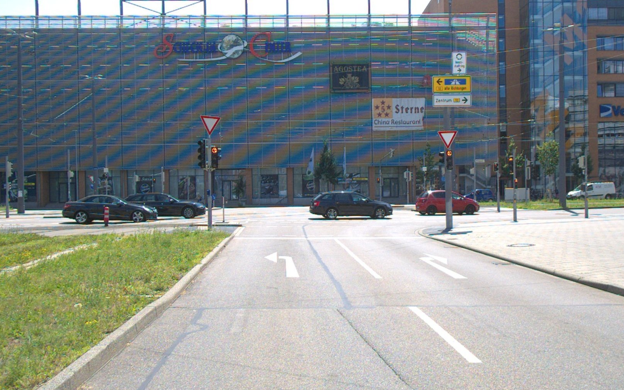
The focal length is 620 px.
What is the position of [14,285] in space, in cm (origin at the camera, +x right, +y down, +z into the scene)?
(-472, 137, 997)

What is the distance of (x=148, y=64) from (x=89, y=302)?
252ft

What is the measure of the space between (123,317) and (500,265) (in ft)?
30.3

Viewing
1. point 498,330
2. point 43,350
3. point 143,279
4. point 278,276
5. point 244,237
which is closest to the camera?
point 43,350

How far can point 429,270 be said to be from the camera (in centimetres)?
1295

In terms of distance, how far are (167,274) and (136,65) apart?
7436 cm

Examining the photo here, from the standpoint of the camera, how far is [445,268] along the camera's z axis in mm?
13276

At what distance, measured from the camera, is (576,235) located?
19.5 meters

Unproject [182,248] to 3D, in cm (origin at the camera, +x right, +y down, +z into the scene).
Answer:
(-328, 129, 1586)

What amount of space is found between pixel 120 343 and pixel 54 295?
133 inches

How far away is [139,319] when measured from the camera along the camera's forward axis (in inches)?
280

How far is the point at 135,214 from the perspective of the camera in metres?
32.0

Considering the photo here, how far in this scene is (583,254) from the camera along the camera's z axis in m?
14.5

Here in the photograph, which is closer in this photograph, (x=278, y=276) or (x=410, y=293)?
(x=410, y=293)

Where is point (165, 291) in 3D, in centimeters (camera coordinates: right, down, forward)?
(-223, 140, 953)

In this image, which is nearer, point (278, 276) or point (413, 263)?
point (278, 276)

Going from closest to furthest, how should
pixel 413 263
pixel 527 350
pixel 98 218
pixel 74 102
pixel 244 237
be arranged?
pixel 527 350
pixel 413 263
pixel 244 237
pixel 98 218
pixel 74 102

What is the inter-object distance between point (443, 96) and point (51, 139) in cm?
6680

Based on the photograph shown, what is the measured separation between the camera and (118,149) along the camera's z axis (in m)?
80.5

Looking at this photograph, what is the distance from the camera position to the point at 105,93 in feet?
264

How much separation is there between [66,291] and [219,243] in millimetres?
9014

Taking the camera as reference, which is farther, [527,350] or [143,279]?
[143,279]

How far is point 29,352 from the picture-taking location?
16.7 ft
